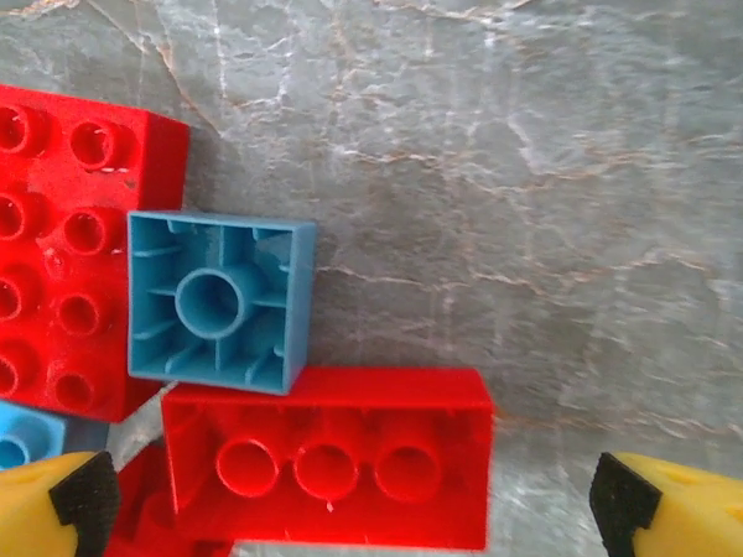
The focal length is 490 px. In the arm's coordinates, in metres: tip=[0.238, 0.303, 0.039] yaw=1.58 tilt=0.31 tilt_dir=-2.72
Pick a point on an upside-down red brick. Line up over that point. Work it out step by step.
Upside-down red brick: pixel (328, 458)
Going straight down, the gripper lands at: (355, 469)
Offset right in the picture ≈ -0.006 m
Offset up in the picture ≈ 0.000 m
Picture right, in the arm's axes = (cos(yaw), sin(yaw)) = (cos(1.58), sin(1.58)) = (-0.009, 1.000)
Picture up, in the arm's axes = (-sin(yaw), cos(yaw)) = (-1.000, -0.009)
Move = offset right * picture right + offset up * picture up = -0.006 * (-0.009, 1.000) + 0.000 * (-1.000, -0.009) = (0.000, -0.006) m
New position = tip + move = (0.238, 0.303) + (0.000, -0.006) = (0.238, 0.297) m
Length of the move = sqrt(0.000^2 + (-0.006)^2) = 0.006 m
Lined up before moving (within 0.02 m)? 0.006 < 0.02, so yes
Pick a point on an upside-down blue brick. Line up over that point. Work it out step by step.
Upside-down blue brick: pixel (217, 303)
Going straight down, the gripper lands at: (355, 469)
Offset right in the picture ≈ -0.028 m
Offset up in the picture ≈ 0.031 m
Picture right, in the arm's axes = (cos(yaw), sin(yaw)) = (cos(1.58), sin(1.58)) = (-0.009, 1.000)
Picture up, in the arm's axes = (-sin(yaw), cos(yaw)) = (-1.000, -0.009)
Move = offset right * picture right + offset up * picture up = -0.028 * (-0.009, 1.000) + 0.031 * (-1.000, -0.009) = (-0.031, -0.028) m
New position = tip + move = (0.238, 0.303) + (-0.031, -0.028) = (0.207, 0.275) m
Length of the move = sqrt((-0.031)^2 + (-0.028)^2) = 0.042 m
Lined up before moving (within 0.02 m)? 0.042 >= 0.02, so no
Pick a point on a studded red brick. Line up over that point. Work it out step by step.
Studded red brick: pixel (62, 248)
Going straight down, the gripper lands at: (355, 469)
Offset right in the picture ≈ -0.058 m
Offset up in the picture ≈ 0.044 m
Picture right, in the arm's axes = (cos(yaw), sin(yaw)) = (cos(1.58), sin(1.58)) = (-0.009, 1.000)
Picture up, in the arm's axes = (-sin(yaw), cos(yaw)) = (-1.000, -0.009)
Move = offset right * picture right + offset up * picture up = -0.058 * (-0.009, 1.000) + 0.044 * (-1.000, -0.009) = (-0.043, -0.058) m
New position = tip + move = (0.238, 0.303) + (-0.043, -0.058) = (0.195, 0.245) m
Length of the move = sqrt((-0.043)^2 + (-0.058)^2) = 0.072 m
Lined up before moving (within 0.02 m)? 0.072 >= 0.02, so no
